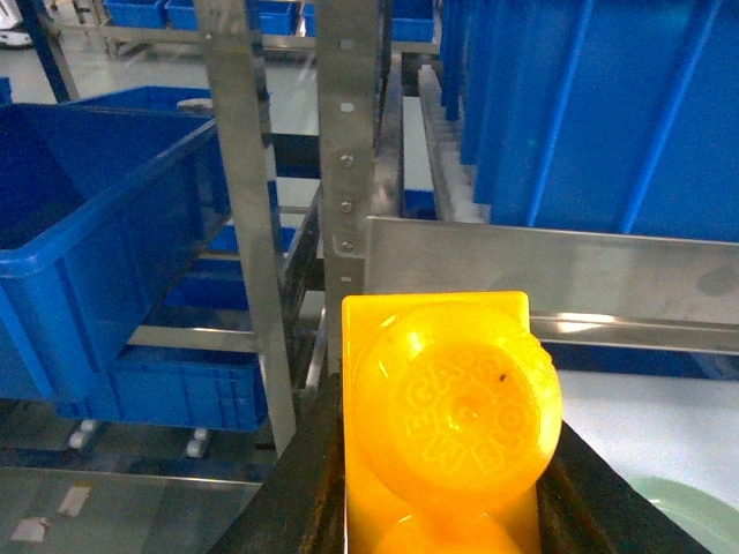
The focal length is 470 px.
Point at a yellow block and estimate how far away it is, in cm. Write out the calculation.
Location: (456, 382)
Edge pixels: (344, 425), (561, 422)
Size in pixels = √((561 - 344)² + (425 - 422)²) = 217 px
Physical size ≈ 3.2 cm
Distance from the camera = focal length · physical size / size in pixels = 470 · 3.2 / 217 = 6.9 cm
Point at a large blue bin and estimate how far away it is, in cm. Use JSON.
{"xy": [94, 231], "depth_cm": 43.0}
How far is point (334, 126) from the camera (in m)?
0.401
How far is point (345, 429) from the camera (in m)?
0.072
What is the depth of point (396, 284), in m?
0.352
